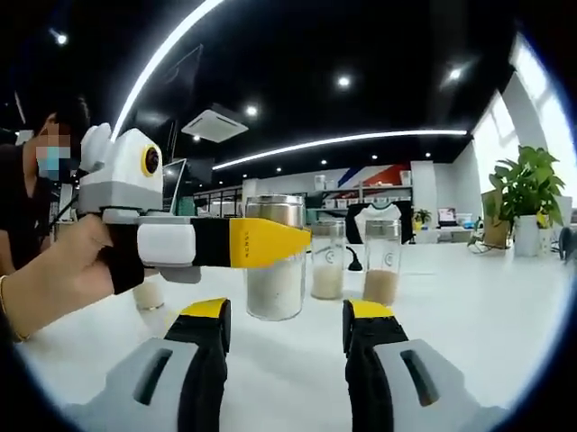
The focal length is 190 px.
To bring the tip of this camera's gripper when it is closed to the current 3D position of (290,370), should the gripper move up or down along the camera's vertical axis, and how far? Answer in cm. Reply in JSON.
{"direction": "down", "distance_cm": 7.1}

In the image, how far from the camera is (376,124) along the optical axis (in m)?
3.24

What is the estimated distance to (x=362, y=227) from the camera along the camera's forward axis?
3.700 feet

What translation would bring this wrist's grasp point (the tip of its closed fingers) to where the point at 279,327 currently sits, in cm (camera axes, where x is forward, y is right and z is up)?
(6.6, -2.1, -7.4)

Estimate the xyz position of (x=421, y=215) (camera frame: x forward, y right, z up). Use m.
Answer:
(2.496, 2.150, 0.007)

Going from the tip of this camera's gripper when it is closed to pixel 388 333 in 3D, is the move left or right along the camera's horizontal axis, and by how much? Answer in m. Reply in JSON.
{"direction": "right", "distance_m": 0.035}

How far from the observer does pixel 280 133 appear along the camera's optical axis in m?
3.82

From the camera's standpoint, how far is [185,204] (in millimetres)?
1670

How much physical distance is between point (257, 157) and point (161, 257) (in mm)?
4725

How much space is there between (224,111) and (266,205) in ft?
10.40

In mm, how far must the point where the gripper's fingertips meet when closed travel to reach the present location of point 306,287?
223

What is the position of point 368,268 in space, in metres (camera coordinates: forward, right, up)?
(0.246, 0.116, -0.075)

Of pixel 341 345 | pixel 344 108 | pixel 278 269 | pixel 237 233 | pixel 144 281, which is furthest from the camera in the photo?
pixel 344 108

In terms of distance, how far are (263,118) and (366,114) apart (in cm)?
193.2

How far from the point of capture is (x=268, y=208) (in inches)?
4.68

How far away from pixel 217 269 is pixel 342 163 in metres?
5.25

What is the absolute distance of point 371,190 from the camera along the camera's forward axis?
4.76 metres

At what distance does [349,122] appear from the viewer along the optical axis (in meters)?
3.31

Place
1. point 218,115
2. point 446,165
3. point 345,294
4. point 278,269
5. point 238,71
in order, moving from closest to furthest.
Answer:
point 278,269 < point 345,294 < point 238,71 < point 218,115 < point 446,165

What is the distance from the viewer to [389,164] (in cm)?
454.9

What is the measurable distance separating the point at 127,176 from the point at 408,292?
1.275ft

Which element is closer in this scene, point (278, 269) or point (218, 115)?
point (278, 269)

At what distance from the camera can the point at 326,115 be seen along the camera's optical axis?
10.220 feet

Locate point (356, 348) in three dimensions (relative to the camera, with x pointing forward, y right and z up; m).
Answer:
(0.063, 0.030, -0.057)

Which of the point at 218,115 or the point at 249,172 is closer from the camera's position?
the point at 218,115

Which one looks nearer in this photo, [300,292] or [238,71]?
[300,292]

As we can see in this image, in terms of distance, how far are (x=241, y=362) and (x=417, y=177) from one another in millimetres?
5329
